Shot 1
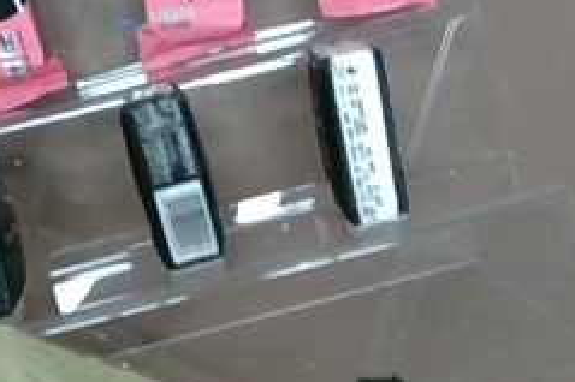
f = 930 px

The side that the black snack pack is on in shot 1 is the left.
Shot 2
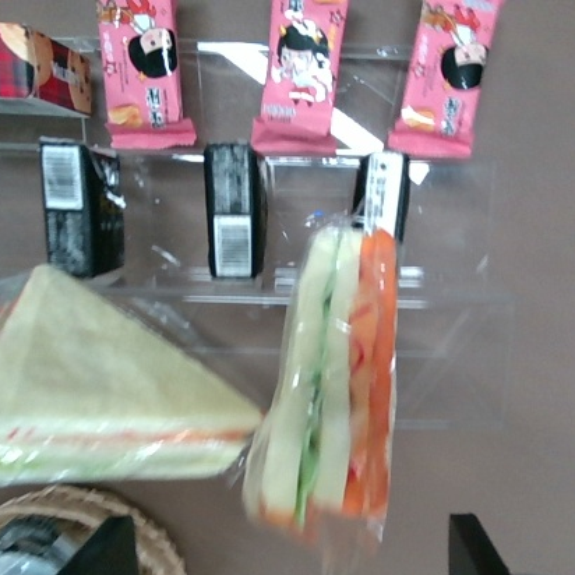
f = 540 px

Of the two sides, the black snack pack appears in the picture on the left.
